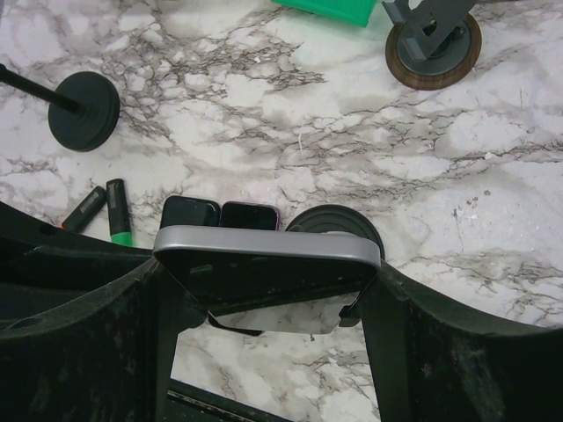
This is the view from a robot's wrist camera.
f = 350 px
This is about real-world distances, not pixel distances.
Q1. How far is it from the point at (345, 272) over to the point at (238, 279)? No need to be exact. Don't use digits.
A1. Thirty-five millimetres.

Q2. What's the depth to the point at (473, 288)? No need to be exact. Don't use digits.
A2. Three hundred thirty-two millimetres.

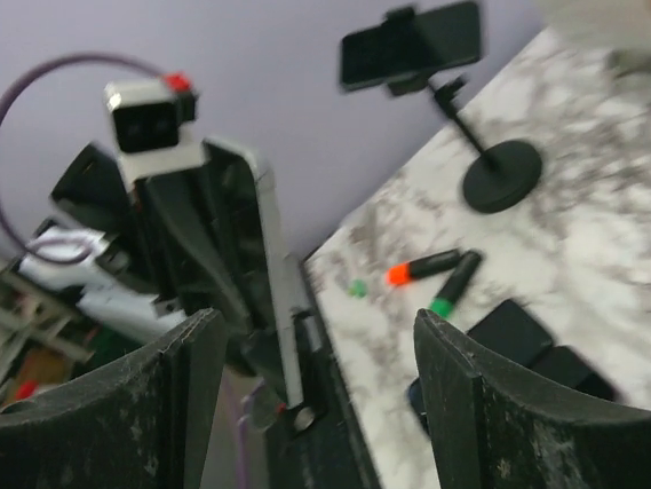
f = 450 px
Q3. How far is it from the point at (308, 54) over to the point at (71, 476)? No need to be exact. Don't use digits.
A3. Seven hundred thirty-two millimetres.

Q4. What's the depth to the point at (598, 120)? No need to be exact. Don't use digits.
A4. Five hundred twelve millimetres.

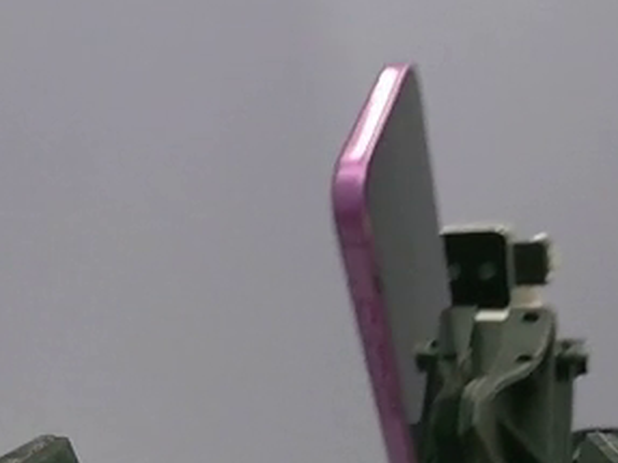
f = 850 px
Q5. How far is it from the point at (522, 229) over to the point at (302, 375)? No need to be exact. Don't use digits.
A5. Two hundred fifty-one millimetres.

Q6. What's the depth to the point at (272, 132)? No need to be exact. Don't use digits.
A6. Eight hundred twelve millimetres.

